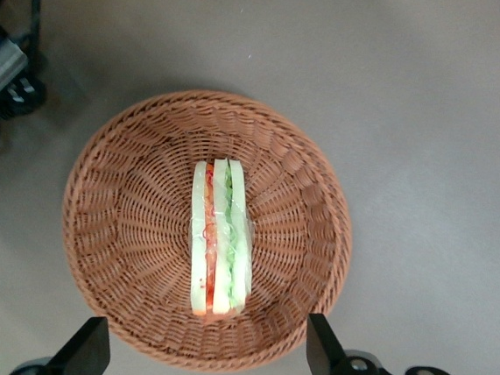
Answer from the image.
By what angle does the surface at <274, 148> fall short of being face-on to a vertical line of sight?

59 degrees

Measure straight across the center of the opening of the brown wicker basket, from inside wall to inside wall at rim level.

27 cm

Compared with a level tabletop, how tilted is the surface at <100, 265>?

55 degrees

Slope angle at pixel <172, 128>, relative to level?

60 degrees

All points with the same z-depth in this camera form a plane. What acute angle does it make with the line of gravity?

79 degrees

